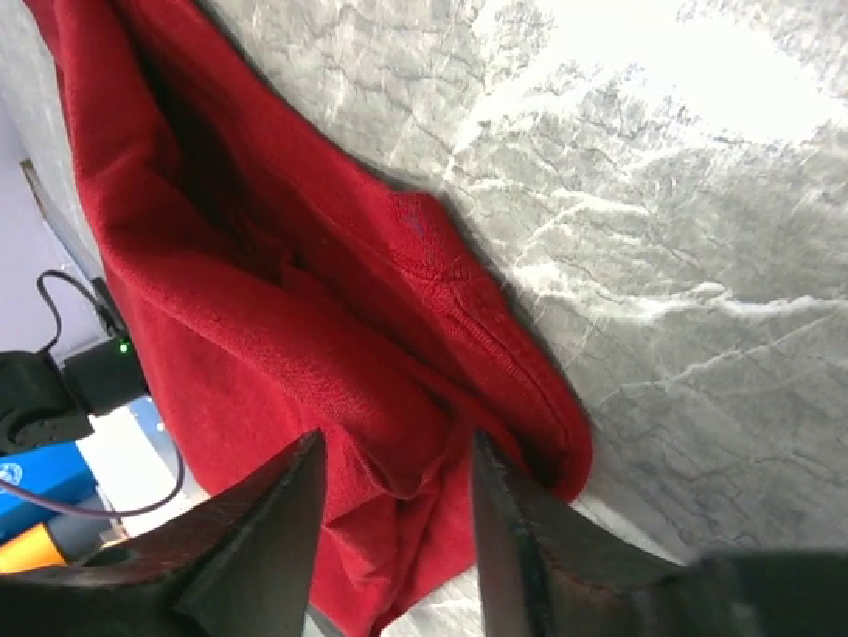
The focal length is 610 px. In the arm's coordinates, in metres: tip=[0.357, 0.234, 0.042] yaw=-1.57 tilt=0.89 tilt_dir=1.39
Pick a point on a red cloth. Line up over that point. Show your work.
Red cloth: at (182, 154)
Spot straight below the gripper: (395, 445)
Error right in the picture ≈ -0.127 m
Error up in the picture ≈ 0.030 m
Picture right, in the arm's axes = (cos(yaw), sin(yaw)) = (cos(-1.57), sin(-1.57)) = (0.001, -1.000)
Picture up, in the arm's axes = (-sin(yaw), cos(yaw)) = (1.000, 0.001)
Move = error right × picture right + error up × picture up = -0.127 × (0.001, -1.000) + 0.030 × (1.000, 0.001) = (0.030, 0.127) m
Goal = tip + move = (0.357, 0.234) + (0.030, 0.127) = (0.387, 0.361) m
Length of the move = √(0.030² + 0.127²) = 0.130 m
Already lined up (within 0.02 m)? 0.130 ≥ 0.02, so no
